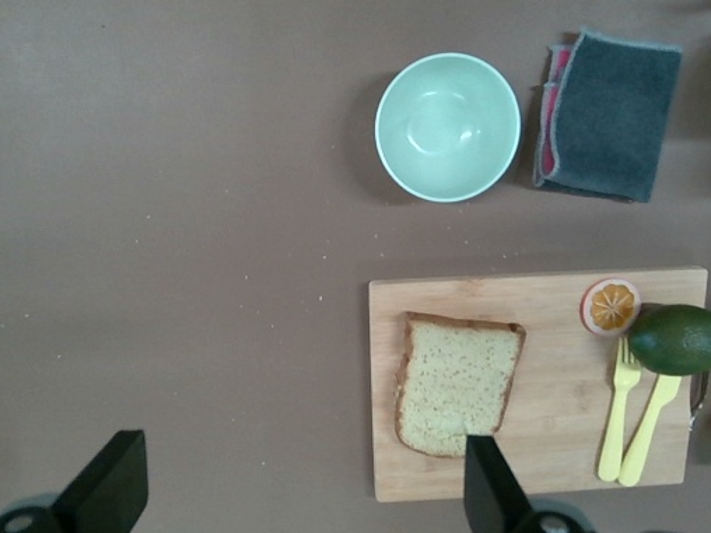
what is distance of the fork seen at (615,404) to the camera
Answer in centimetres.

Maybe 55.2 cm.

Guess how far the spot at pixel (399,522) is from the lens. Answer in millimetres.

Its depth is about 594 mm.

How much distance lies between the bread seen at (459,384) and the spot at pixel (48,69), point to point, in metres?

Straight line: 0.472 m.

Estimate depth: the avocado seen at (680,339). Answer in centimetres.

The avocado seen at (680,339) sits about 47.6 cm away.

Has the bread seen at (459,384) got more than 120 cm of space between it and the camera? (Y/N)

N

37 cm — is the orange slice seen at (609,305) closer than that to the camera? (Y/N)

N

